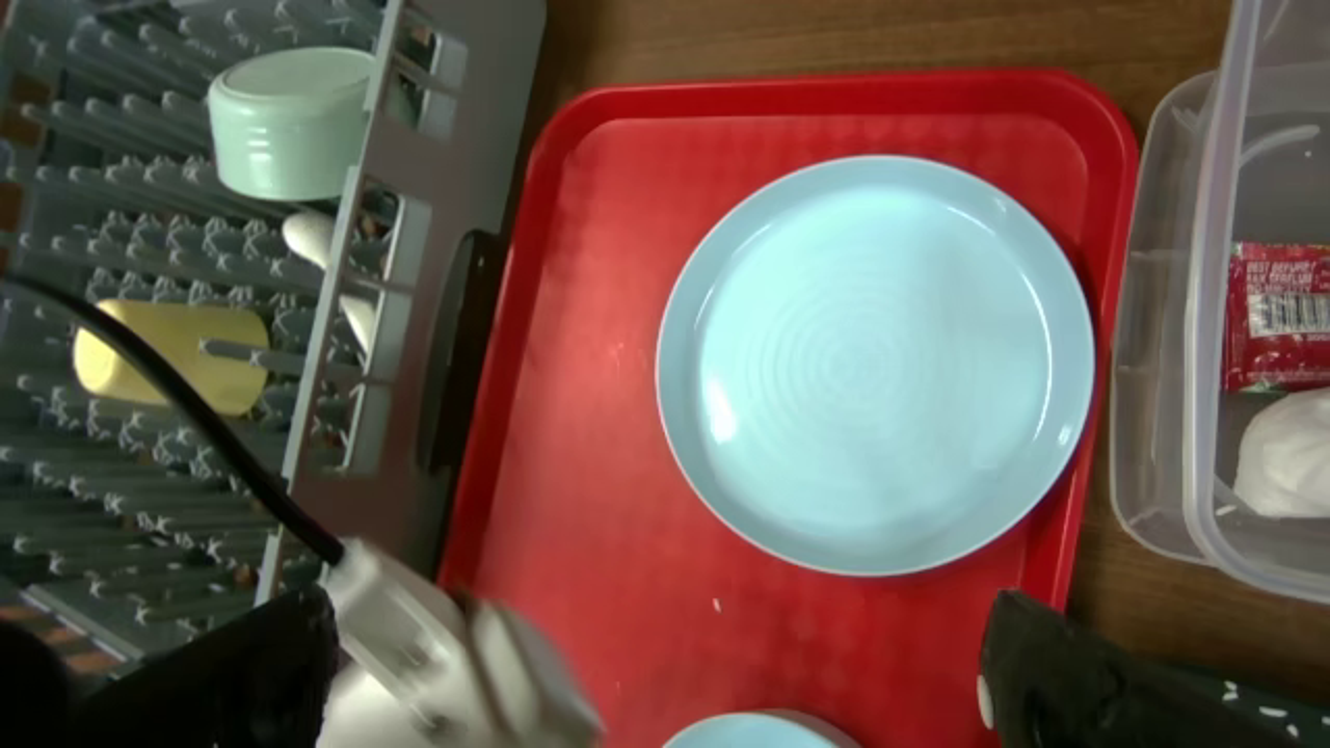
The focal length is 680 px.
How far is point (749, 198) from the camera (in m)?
0.325
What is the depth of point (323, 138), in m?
0.350
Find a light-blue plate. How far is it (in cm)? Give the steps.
Position in the image: (875, 356)
Edges: (657, 365), (1094, 365)
Apparent size = 1094 - 657 = 437 px
Real size ≈ 18.6 cm
Depth = focal length * real size / apparent size = 680 * 18.6 / 437 = 28.9 cm
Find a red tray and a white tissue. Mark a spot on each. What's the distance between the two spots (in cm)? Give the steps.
Red tray: pixel (699, 630), depth ≈ 32.6 cm
White tissue: pixel (1281, 487), depth ≈ 21.7 cm
Gap across the image ≈ 20.3 cm
Depth gap = 32.6 - 21.7 = 10.9 cm
Total distance = sqrt(gap across the image^2 + depth gap^2) = sqrt(20.3^2 + 10.9^2) = 23.0 cm
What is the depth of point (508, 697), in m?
0.156
